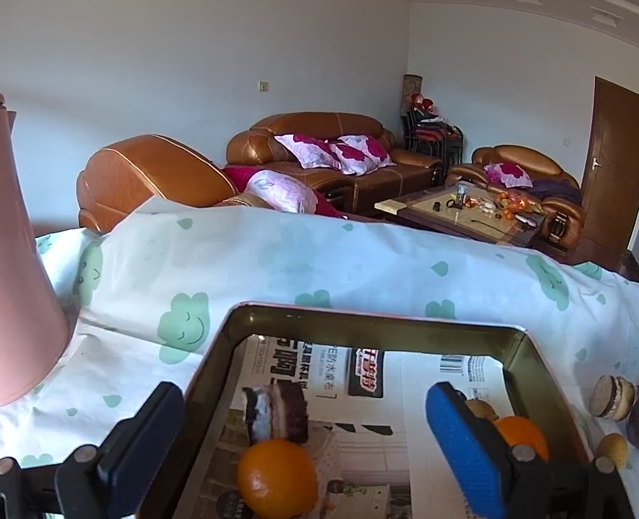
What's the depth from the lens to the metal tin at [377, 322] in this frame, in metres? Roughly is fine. Approx. 0.20 m.
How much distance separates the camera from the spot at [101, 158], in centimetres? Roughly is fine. Approx. 110 cm.
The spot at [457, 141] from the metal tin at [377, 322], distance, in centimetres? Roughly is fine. Approx. 428 cm.
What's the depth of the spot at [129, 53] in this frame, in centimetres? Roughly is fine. Approx. 161 cm.
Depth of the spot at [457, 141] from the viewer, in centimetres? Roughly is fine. Approx. 376 cm.
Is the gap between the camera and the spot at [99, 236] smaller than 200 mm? No.
